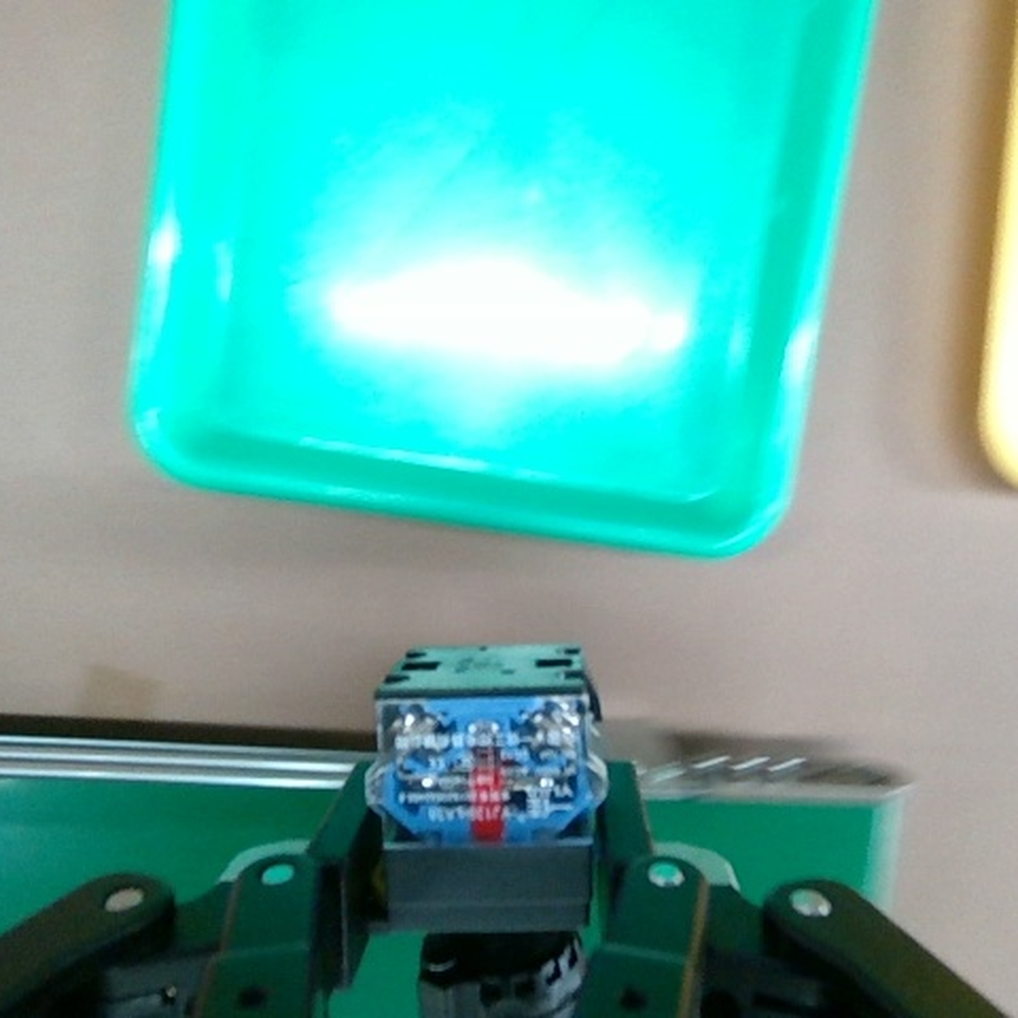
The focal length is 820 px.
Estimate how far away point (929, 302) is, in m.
0.346
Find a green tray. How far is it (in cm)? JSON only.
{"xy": [488, 255], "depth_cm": 32.7}
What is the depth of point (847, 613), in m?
0.360
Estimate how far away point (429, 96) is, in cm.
31.8
